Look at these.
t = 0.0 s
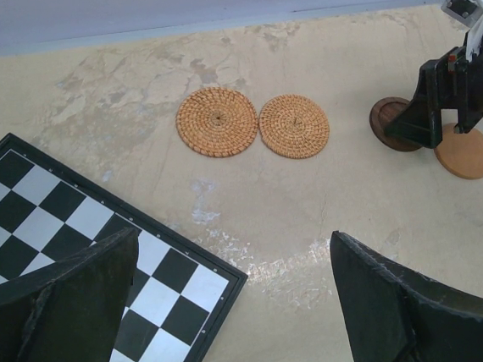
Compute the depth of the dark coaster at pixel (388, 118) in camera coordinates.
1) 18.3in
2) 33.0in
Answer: 1
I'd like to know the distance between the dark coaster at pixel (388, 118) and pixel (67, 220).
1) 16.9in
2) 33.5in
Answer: 1
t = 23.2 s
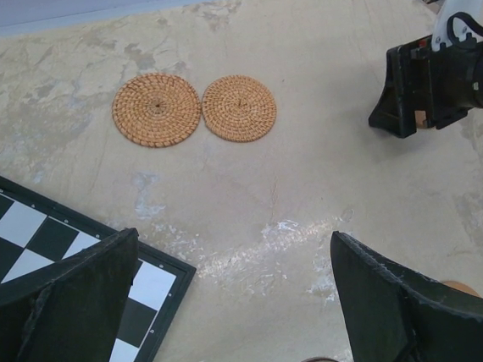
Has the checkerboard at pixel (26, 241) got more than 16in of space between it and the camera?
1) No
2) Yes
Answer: 1
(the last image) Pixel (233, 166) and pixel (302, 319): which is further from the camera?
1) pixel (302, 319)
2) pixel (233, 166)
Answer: 2
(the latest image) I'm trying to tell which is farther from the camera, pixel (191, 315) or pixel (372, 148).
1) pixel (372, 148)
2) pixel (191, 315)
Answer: 1
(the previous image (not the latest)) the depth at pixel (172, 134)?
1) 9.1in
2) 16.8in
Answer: 2
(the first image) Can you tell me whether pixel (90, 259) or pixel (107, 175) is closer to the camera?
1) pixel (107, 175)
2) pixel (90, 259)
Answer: 2
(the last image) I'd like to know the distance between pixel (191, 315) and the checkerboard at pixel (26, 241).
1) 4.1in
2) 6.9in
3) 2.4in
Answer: 2
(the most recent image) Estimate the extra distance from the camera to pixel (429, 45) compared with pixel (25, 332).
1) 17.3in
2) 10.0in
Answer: 2
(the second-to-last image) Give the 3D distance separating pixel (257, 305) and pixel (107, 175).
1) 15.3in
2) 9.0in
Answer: 2
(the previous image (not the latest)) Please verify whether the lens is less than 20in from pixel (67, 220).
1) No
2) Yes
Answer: 2
